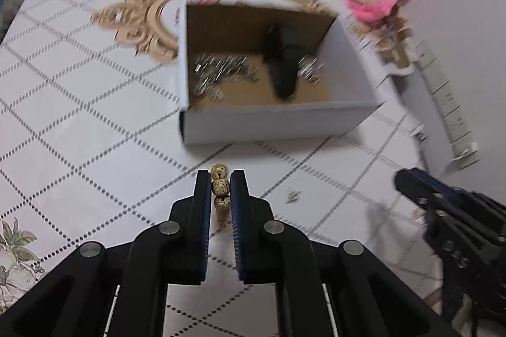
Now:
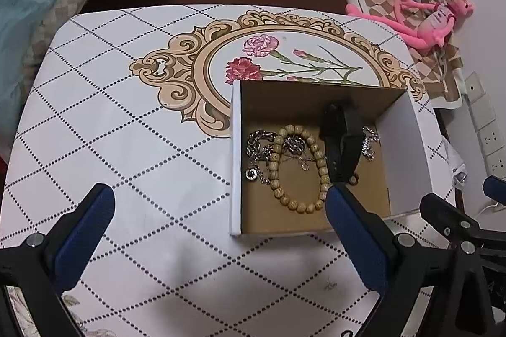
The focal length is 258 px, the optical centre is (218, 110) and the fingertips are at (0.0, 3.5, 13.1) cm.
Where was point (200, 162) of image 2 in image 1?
[152, 83]
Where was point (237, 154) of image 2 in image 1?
[183, 61]
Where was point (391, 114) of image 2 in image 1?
[328, 41]
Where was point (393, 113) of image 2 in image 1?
[329, 39]
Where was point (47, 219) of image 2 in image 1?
[8, 154]
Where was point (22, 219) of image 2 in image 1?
out of view
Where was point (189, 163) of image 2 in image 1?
[143, 86]
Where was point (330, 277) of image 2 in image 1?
[292, 189]
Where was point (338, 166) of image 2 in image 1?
[280, 78]
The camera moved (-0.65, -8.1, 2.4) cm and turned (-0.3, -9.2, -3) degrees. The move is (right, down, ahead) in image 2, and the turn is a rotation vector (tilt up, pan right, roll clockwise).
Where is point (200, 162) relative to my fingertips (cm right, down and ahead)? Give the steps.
Same point in image 1: (152, 83)
Lens distortion: small
Without the rotation = (152, 83) rotated by (0.3, 9.2, 3) degrees = (196, 80)
Shift in y = 80 - 162 = -82 px
Pixels from centre = 80 - 110 = -30 px
Depth = (focal length × move down - pixels from centre × move ahead) / shift = (258 × (-8.1) - (-30) × 2.4) / (-82) = (-2089.8 - (-72)) / (-82) = -2017.8 / (-82) = 24.6 cm
Right of the camera = (x - centre x) × depth / focal length = (200 - 218) × 24.6 / 258 = -1.7 cm
Down from the camera = (y - centre y) × depth / focal length = (162 - 110) × 24.6 / 258 = 5.0 cm
From the fingertips = (right, down, depth) - fingertips = (-1.7, 5.0, 24.6) - (0.0, 3.5, 13.1) = (-1.7, 1.5, 11.5) cm
If I closed now, would that point be between the fingertips? no
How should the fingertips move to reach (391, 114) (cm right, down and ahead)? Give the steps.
Same point in image 1: (328, 41)
Lens distortion: too large to triangulate
Depth ≈ 23.0 cm
Right of the camera ≈ 18.5 cm
Down from the camera ≈ 0.5 cm
From the fingertips = (right, down, depth) - fingertips = (18.5, 0.5, 23.0) - (0.0, 3.5, 13.1) = (18.5, -3.0, 9.9) cm
If I closed now, would that point be between the fingertips? no
